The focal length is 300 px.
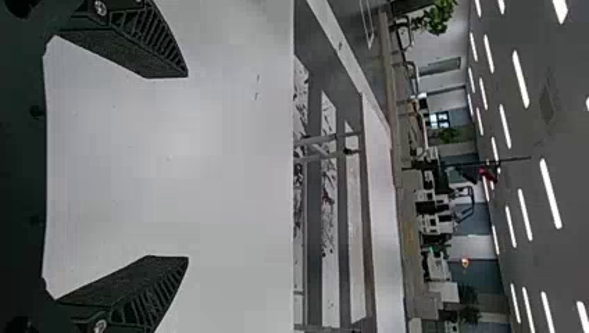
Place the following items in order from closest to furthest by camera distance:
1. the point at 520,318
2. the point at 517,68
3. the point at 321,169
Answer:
the point at 321,169
the point at 517,68
the point at 520,318

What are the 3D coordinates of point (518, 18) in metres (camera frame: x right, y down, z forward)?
(4.192, -2.803, 5.707)

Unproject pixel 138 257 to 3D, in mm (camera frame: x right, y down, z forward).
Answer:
(-159, 92, 297)

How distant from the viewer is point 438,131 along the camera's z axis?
12.348 m

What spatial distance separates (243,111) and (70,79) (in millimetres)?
257

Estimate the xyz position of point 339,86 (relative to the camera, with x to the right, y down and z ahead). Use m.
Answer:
(0.503, -0.977, 3.748)

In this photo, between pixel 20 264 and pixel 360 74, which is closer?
pixel 20 264

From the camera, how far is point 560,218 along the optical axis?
5.093 meters

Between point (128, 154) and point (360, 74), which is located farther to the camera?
point (360, 74)

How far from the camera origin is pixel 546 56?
4.731m

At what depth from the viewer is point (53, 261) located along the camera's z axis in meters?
0.235

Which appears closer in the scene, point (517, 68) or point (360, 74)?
point (360, 74)

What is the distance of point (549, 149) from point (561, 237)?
1553 millimetres

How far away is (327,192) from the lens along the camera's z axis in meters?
2.853

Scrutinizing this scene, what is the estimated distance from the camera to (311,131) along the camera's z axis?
2730 millimetres

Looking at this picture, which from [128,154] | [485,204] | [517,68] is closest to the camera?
[128,154]

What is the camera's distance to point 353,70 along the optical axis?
179.99 inches

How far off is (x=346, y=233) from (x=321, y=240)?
701 mm

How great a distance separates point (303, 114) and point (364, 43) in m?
3.788

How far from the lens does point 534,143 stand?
5867mm

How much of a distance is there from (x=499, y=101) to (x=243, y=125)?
9608 mm

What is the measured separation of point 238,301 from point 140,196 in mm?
209

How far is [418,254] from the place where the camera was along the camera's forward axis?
24.127 ft
